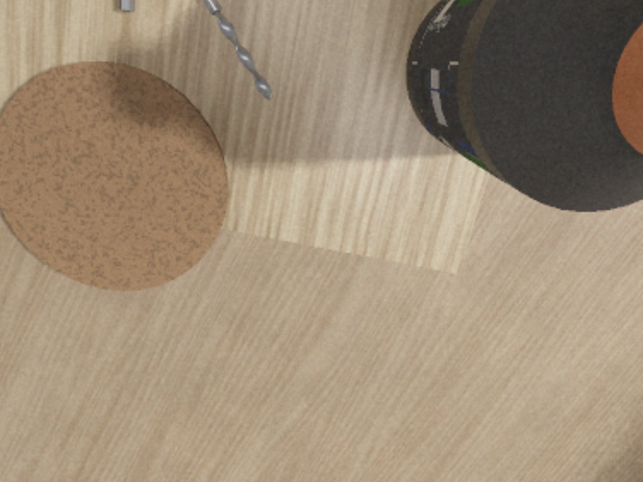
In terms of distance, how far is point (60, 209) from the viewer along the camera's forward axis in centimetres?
24.8

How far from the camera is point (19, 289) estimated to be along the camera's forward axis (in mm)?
264

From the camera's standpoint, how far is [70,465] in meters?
0.292

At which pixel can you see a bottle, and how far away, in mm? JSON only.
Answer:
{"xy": [592, 72], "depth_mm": 113}

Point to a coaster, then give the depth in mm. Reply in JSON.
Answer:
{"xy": [110, 175], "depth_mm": 245}

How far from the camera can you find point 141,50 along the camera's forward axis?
23.5cm

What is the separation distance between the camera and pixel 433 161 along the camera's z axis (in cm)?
24.8

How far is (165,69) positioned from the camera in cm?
23.7

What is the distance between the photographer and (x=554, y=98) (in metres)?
0.121

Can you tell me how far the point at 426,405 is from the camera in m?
0.284
